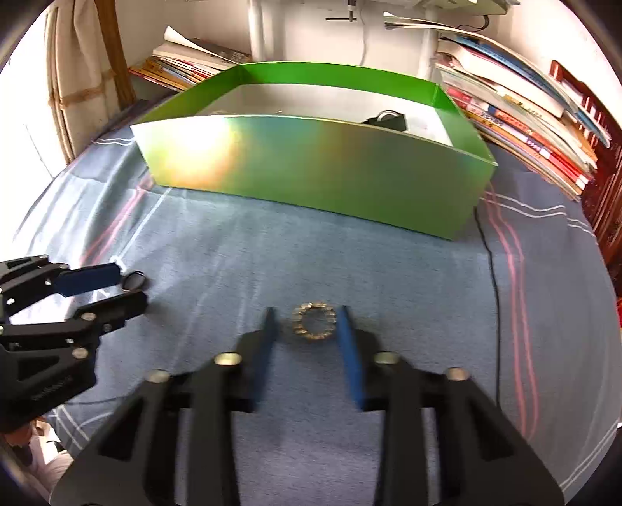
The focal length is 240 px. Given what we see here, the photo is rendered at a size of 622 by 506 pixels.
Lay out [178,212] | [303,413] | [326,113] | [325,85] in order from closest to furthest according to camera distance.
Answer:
[303,413], [178,212], [325,85], [326,113]

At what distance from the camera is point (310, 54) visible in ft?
1.338

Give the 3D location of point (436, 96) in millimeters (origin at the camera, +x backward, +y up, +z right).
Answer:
(-219, 195, 161)

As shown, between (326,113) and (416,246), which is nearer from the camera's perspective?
(416,246)

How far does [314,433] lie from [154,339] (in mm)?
108

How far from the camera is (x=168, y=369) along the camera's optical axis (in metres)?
0.110

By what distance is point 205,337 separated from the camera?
123mm

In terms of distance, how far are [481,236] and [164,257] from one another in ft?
0.828

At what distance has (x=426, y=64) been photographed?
0.300 meters

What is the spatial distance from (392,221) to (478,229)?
8.7 centimetres

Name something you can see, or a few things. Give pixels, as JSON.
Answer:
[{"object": "small gold-coloured studded ring", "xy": [314, 322]}]

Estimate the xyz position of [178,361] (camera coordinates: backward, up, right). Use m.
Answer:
(-0.113, -0.062, -0.074)

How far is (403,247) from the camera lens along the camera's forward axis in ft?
0.514

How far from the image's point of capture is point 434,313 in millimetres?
129

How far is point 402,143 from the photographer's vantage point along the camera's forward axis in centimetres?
11.3

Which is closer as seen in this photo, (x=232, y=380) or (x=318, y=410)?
(x=232, y=380)

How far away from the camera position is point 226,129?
0.439 feet

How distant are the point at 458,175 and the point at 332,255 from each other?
95mm
